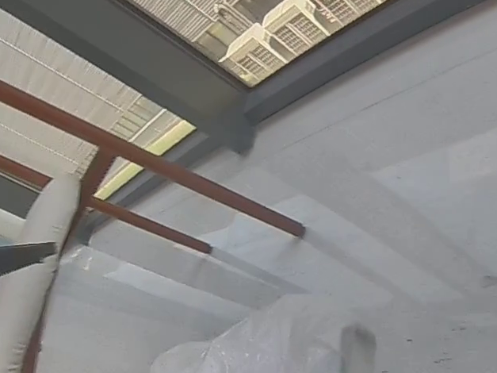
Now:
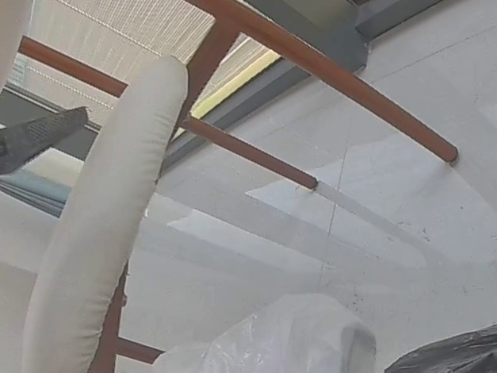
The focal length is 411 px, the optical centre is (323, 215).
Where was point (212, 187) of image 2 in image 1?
[138, 242]
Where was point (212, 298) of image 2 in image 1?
[135, 340]
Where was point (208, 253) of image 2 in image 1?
[133, 301]
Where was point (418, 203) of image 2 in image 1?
[277, 265]
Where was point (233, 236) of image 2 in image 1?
[152, 286]
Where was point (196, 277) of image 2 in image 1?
[123, 322]
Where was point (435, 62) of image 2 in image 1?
[299, 146]
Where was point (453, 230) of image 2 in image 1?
[297, 287]
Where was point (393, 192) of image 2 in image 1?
[262, 255]
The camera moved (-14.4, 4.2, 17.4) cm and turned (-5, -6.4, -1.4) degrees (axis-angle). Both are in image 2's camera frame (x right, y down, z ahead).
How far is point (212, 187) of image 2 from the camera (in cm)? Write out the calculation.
In image 1: (138, 242)
Lens distortion: too large to triangulate
Estimated depth ≈ 119.7 cm
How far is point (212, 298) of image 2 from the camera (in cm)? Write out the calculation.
In image 1: (135, 340)
Lens distortion: too large to triangulate
Estimated depth ≈ 99.7 cm
